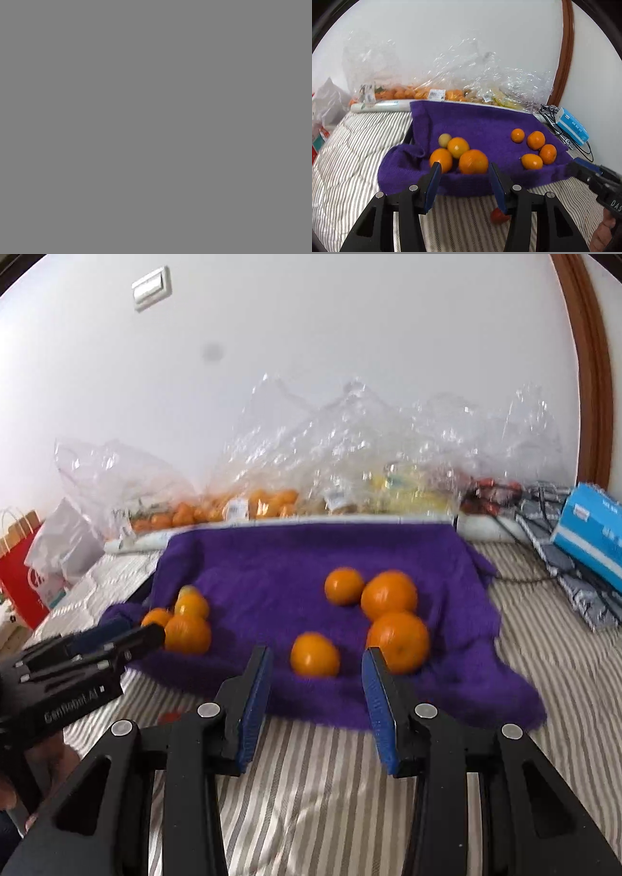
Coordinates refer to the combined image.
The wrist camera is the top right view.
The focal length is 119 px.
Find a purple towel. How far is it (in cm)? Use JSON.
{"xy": [479, 124], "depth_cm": 28.6}
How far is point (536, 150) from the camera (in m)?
0.23
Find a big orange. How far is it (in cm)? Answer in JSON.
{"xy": [473, 162], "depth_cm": 15.1}
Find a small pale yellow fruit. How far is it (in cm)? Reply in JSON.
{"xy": [445, 140], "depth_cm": 19.4}
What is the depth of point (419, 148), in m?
0.17
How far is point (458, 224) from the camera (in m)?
0.11
